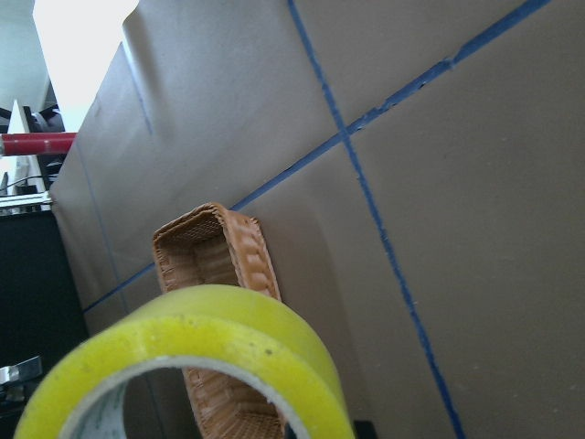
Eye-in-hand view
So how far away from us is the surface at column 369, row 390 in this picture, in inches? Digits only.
19
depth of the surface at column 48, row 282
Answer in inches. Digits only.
52
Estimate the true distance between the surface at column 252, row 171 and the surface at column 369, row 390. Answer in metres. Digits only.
0.30
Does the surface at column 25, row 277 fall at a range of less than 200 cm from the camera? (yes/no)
yes
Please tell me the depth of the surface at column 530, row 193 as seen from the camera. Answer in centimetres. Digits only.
32
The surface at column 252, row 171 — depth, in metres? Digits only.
0.57
